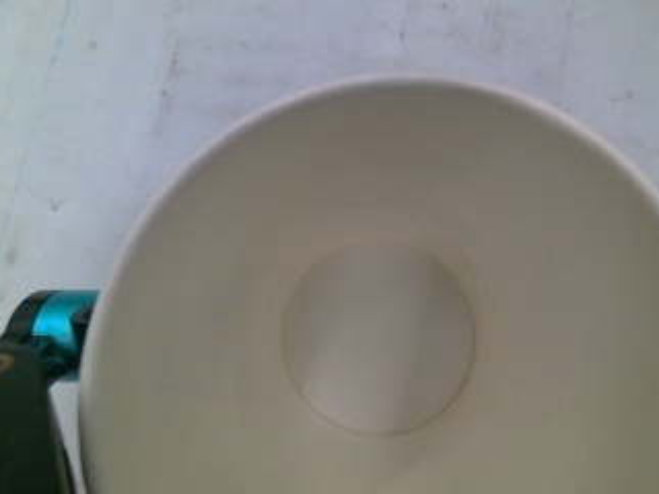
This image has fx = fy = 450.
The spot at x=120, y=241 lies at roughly 5 inches from the camera.
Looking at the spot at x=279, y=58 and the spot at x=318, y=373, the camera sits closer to the spot at x=318, y=373.
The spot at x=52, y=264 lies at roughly 5 inches from the camera.
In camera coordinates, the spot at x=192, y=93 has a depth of 6 inches.
